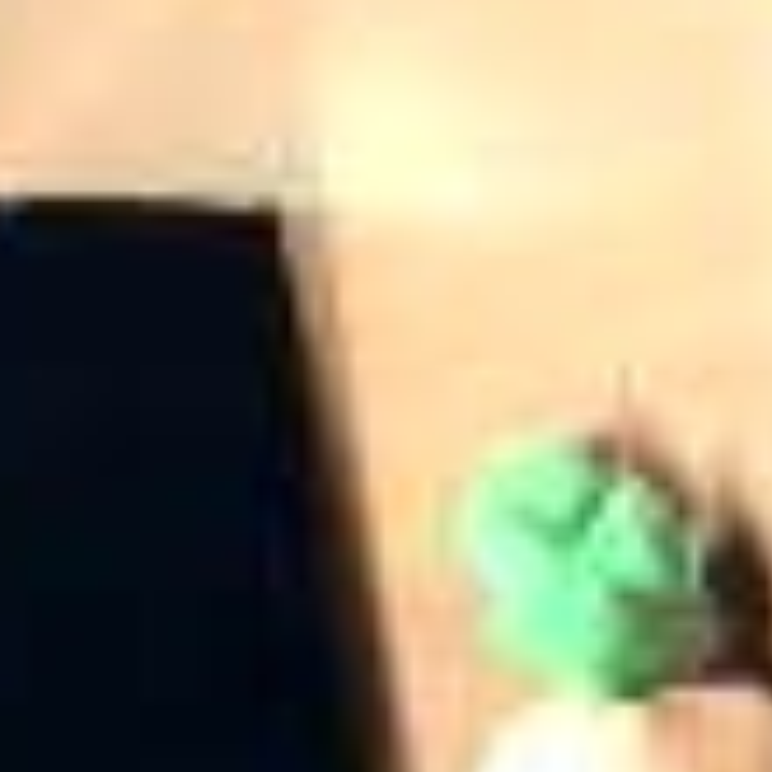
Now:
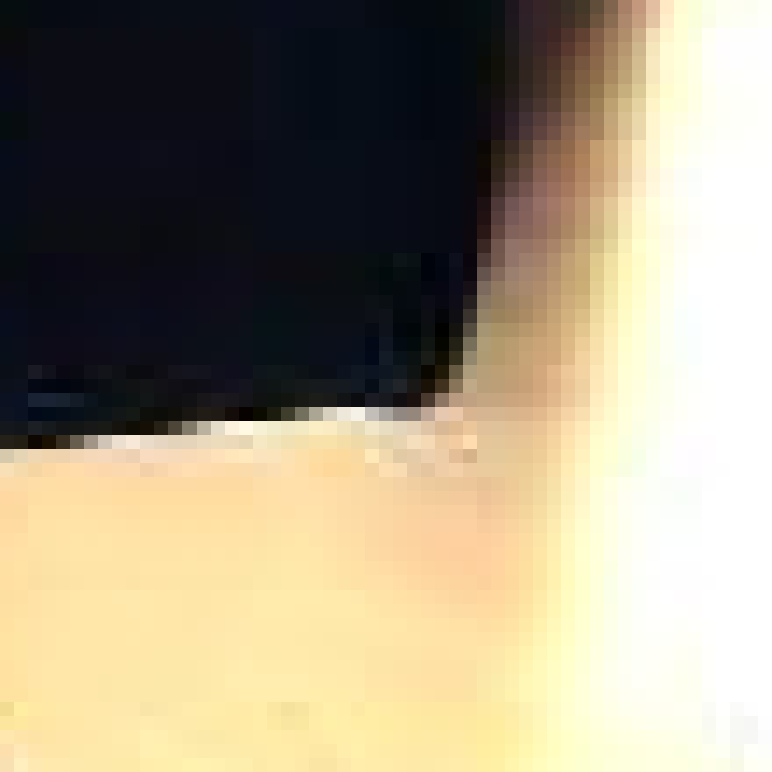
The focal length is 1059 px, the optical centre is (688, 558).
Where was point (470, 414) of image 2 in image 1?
out of view
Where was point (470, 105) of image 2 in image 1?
out of view
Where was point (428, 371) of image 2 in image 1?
out of view
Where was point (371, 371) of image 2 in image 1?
out of view
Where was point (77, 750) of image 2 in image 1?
out of view
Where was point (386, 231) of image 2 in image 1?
out of view
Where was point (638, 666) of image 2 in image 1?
out of view
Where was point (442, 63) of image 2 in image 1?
out of view
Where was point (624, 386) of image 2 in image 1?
out of view
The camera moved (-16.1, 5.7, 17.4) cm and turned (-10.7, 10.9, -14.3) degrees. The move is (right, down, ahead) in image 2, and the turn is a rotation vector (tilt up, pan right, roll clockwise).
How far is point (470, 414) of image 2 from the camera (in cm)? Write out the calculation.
Same point in image 1: out of view, so can't triangulate
Depth by eye ≈ 19.1 cm
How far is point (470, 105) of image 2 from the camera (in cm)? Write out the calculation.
Same point in image 1: out of view, so can't triangulate
Depth by eye ≈ 16.9 cm
